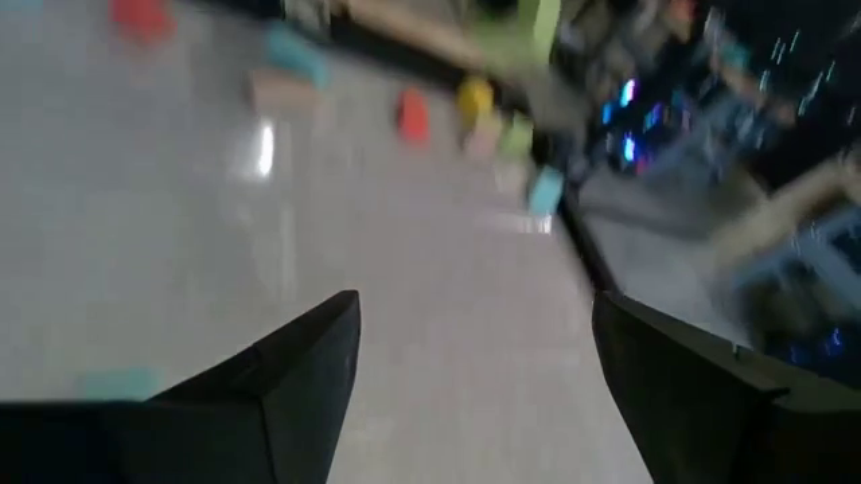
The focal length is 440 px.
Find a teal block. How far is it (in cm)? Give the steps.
Position in the image: (293, 55)
Opposite edges: (267, 36), (329, 79)
Span in pixels = √((329 - 267)² + (79 - 36)²) = 75 px
True span ≈ 6.8 cm
Distance = focal length · true span / span in pixels = 440 · 6.8 / 75 = 39.9 cm
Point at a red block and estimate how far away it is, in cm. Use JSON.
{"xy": [413, 109], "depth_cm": 47.1}
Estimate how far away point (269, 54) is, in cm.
41.8
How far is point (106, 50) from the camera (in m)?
0.33
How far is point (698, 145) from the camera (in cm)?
285.1
